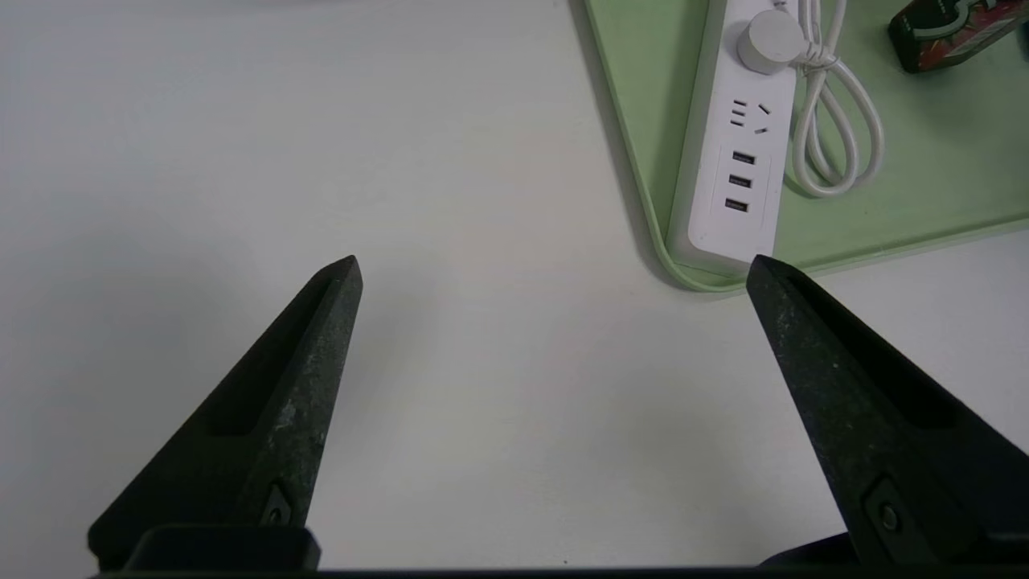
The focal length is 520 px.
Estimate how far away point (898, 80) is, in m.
0.337
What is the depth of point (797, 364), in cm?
10.2
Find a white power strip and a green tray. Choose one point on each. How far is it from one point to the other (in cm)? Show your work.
White power strip: at (741, 109), depth ~ 28.8 cm
Green tray: at (944, 195), depth ~ 32.4 cm
Gap in the image plane ~ 15.1 cm
Depth gap = 32.4 - 28.8 = 3.6 cm
Straight-line distance = sqrt(gap in the image plane**2 + depth gap**2) = sqrt(15.1**2 + 3.6**2) = 15.5 cm
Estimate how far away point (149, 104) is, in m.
0.291
